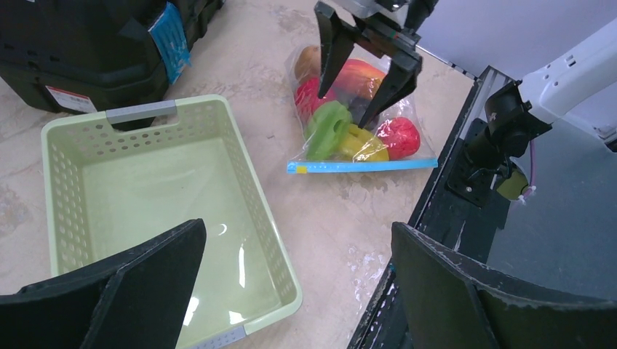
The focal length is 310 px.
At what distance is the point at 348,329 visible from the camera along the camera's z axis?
1.278 ft

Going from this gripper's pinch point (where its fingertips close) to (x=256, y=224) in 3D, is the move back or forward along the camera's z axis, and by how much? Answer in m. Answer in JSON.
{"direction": "forward", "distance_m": 0.262}

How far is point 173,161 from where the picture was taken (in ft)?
1.475

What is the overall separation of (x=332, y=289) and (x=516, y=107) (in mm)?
360

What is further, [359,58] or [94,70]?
[359,58]

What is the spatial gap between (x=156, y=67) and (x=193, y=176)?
0.149 metres

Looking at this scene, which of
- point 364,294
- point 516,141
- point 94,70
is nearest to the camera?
point 94,70

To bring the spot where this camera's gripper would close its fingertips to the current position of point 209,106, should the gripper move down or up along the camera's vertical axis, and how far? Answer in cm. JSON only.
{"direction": "up", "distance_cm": 11.8}

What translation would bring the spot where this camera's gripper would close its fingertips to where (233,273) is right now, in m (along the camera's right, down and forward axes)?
(-0.092, 0.097, 0.244)

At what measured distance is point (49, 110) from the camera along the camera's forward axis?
445 millimetres

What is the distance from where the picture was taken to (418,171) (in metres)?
0.538

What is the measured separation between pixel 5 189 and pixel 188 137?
226 millimetres

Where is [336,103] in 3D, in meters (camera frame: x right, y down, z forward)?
(0.035, -0.107, 0.466)

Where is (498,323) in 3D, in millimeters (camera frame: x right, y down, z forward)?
(38, 30, 63)

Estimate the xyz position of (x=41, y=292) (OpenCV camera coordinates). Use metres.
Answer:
(-0.059, 0.025, 0.067)

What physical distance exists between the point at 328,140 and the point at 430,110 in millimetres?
281

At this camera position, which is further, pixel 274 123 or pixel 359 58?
pixel 359 58

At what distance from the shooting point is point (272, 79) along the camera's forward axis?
0.576 m

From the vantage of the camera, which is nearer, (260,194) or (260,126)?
(260,194)

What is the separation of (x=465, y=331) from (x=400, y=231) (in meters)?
0.056

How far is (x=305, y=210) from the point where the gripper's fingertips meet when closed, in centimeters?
31.1

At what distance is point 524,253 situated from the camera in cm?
48.9

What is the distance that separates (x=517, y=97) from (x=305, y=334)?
43.4 cm

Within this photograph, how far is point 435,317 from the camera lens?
0.307ft

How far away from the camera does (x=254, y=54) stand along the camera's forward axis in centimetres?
60.1

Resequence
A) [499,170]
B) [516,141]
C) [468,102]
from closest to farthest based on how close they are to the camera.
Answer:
[516,141] < [499,170] < [468,102]

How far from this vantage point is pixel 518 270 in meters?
0.471
